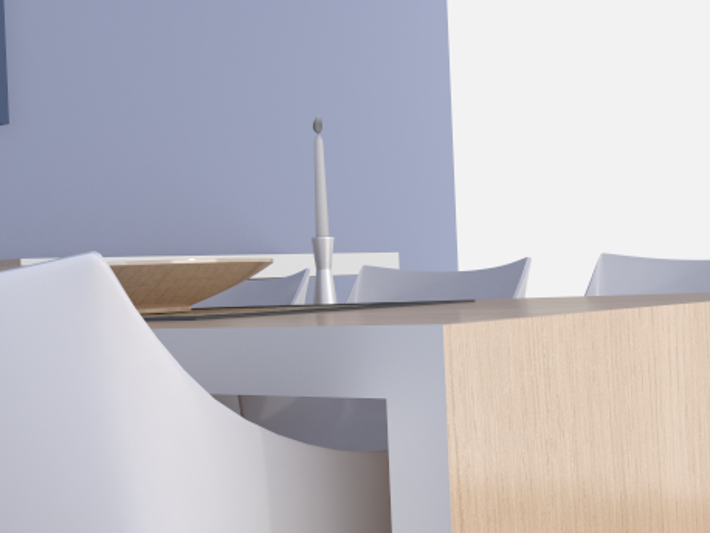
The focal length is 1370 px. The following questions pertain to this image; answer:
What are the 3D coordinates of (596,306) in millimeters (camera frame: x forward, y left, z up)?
(1600, -284, -47)

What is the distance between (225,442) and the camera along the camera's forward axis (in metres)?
1.22

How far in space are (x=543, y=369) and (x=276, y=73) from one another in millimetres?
3178

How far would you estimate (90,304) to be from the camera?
3.75 ft

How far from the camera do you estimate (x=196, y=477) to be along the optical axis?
120 centimetres

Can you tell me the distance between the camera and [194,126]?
13.5 ft

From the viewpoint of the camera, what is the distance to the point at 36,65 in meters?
3.72

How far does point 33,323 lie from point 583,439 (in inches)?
21.6

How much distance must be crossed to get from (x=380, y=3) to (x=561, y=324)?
11.7ft

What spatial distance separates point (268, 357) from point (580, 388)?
1.02 feet

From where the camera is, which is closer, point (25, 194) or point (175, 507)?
point (175, 507)

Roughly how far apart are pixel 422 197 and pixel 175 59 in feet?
3.87

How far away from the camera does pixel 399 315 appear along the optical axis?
5.15ft

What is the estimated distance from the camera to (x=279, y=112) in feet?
14.4

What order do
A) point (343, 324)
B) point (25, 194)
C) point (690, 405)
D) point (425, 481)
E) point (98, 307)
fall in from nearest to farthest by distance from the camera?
1. point (98, 307)
2. point (425, 481)
3. point (343, 324)
4. point (690, 405)
5. point (25, 194)

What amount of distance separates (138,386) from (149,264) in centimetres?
91

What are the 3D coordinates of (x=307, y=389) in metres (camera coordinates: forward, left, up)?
(1.31, 0.04, -0.12)

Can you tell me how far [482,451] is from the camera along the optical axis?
1.24 meters

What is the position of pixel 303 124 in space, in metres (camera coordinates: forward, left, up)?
(4.47, 0.16, 0.46)

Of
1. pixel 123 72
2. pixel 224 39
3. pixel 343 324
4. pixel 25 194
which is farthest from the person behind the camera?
pixel 224 39

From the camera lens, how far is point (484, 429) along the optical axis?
48.9 inches

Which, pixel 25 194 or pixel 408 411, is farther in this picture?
pixel 25 194

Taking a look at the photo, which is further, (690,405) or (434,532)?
(690,405)
